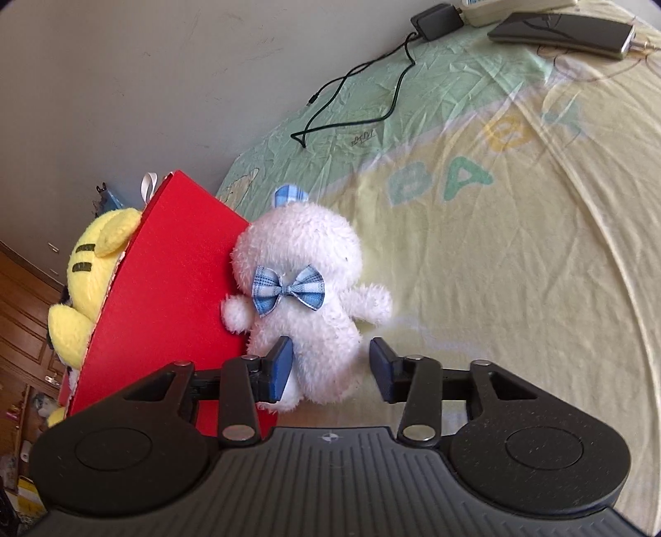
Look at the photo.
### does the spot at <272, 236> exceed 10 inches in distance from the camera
No.

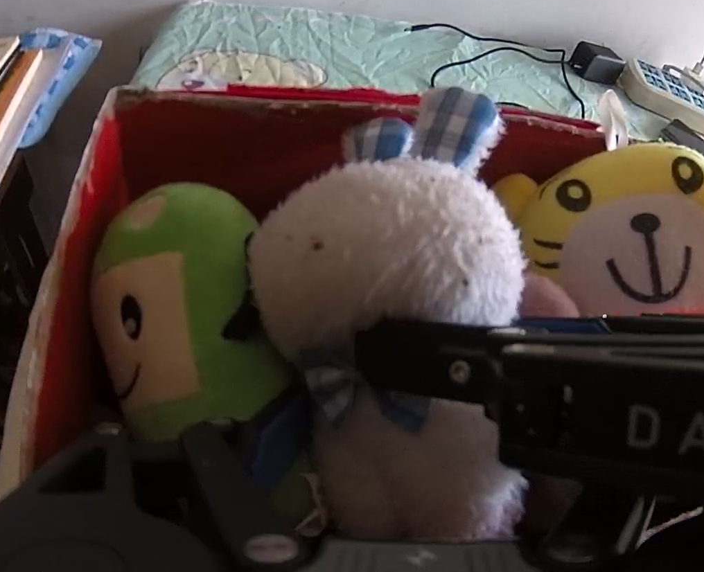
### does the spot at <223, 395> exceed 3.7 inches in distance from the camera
Yes.

